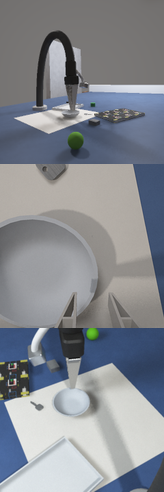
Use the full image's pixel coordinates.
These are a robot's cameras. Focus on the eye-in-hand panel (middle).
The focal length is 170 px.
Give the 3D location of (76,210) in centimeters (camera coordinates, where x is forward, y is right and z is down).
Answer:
(13.8, -0.4, -2.9)

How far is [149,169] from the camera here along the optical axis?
0.433 ft

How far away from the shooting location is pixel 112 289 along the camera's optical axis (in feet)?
0.524

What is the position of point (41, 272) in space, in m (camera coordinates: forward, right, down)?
(0.147, -0.035, 0.023)

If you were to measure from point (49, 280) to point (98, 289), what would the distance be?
0.155ft

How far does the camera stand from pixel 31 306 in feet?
0.488

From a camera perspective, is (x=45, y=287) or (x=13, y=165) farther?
(x=45, y=287)

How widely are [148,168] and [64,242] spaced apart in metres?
0.088

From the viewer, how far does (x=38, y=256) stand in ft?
0.470

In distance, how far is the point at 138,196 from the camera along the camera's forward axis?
0.448 feet

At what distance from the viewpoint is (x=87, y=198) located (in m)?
0.136

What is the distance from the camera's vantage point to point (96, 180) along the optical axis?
0.132 m

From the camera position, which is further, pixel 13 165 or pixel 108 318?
pixel 108 318

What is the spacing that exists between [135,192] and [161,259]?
0.066 meters

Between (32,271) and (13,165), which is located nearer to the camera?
(13,165)

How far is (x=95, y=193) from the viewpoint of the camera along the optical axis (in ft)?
0.442
